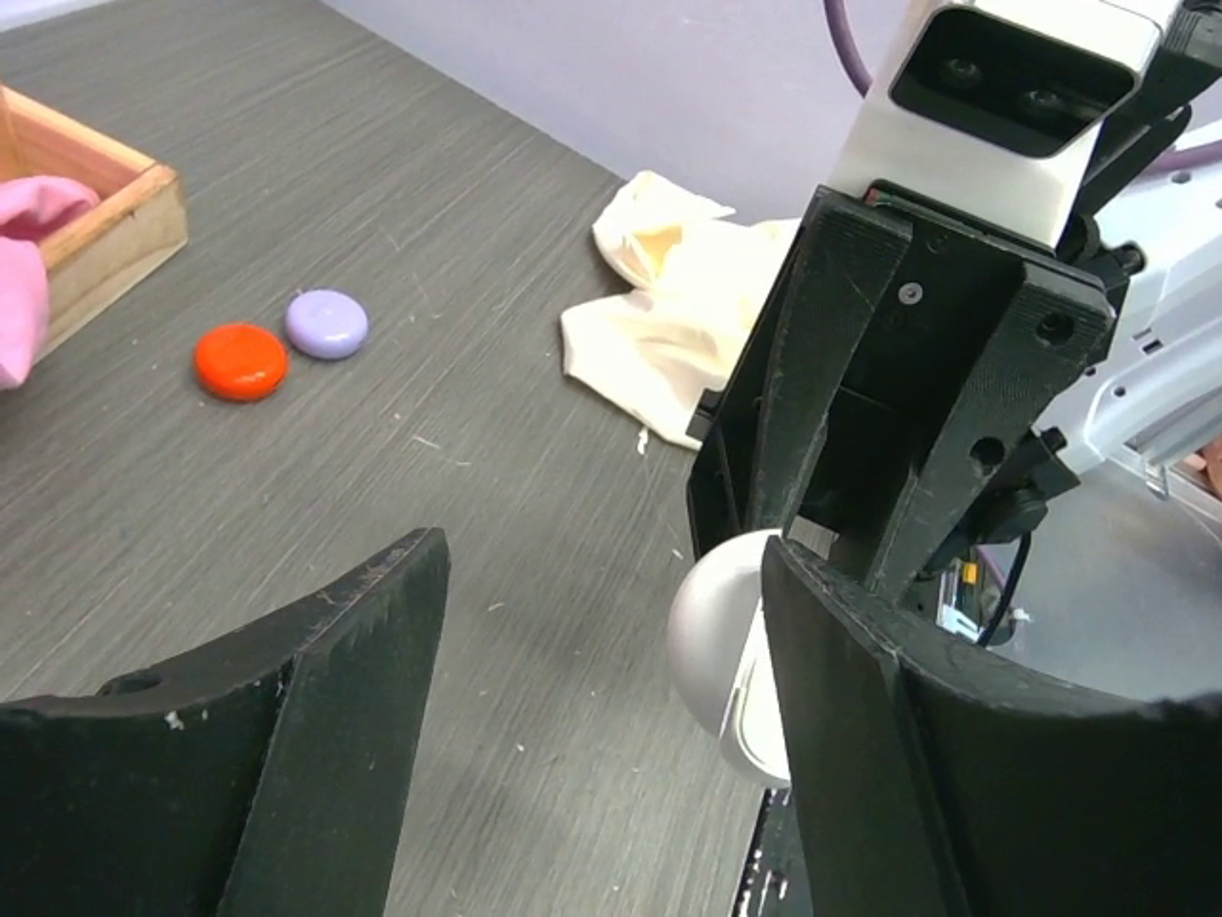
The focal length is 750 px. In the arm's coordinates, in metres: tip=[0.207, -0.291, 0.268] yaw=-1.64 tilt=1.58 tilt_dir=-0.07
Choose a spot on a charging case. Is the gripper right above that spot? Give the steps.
Charging case: pixel (715, 631)
Going straight down, the gripper lands at: (430, 839)
Gap right in the image ≈ 0.025 m
Gap up in the image ≈ -0.013 m (as if seen from straight overhead; perspective puts the point's pixel above the landing spot)
Image right, in the arm's axes = (cos(yaw), sin(yaw)) = (cos(-1.64), sin(-1.64)) = (-0.069, -0.998)
Image up, in the arm's axes = (-sin(yaw), cos(yaw)) = (0.998, -0.069)
Move = gap right × image right + gap up × image up = 0.025 × (-0.069, -0.998) + (-0.013) × (0.998, -0.069) = (-0.015, -0.024) m
Goal = tip + move = (0.207, -0.291) + (-0.015, -0.024) = (0.192, -0.315) m
Length of the move = √((-0.015)² + (-0.024)²) = 0.028 m
Lined up (within 0.02 m)? 0.028 ≥ 0.02, so no
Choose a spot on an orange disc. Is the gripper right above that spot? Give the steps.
Orange disc: pixel (239, 358)
Going straight down, the gripper lands at: (430, 839)
Gap right in the image ≈ -0.146 m
Gap up in the image ≈ 0.231 m
Image right, in the arm's axes = (cos(yaw), sin(yaw)) = (cos(-1.64), sin(-1.64)) = (-0.069, -0.998)
Image up, in the arm's axes = (-sin(yaw), cos(yaw)) = (0.998, -0.069)
Move = gap right × image right + gap up × image up = -0.146 × (-0.069, -0.998) + 0.231 × (0.998, -0.069) = (0.241, 0.130) m
Goal = tip + move = (0.207, -0.291) + (0.241, 0.130) = (0.448, -0.161) m
Length of the move = √(0.241² + 0.130²) = 0.274 m
Lined up (within 0.02 m)? 0.274 ≥ 0.02, so no
